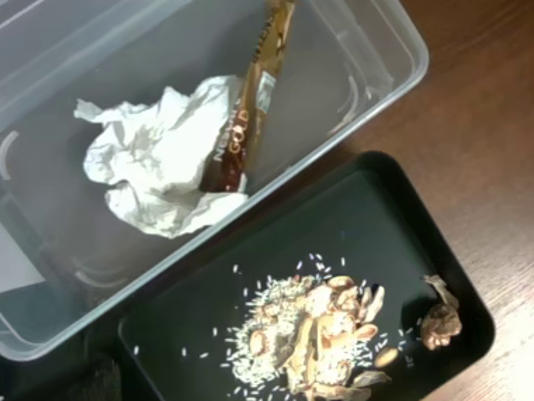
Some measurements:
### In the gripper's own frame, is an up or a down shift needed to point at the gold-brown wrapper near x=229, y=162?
down

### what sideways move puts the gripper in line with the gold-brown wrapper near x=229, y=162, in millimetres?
left: 77 mm

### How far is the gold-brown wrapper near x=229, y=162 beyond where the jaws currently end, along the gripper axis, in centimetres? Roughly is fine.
24 cm

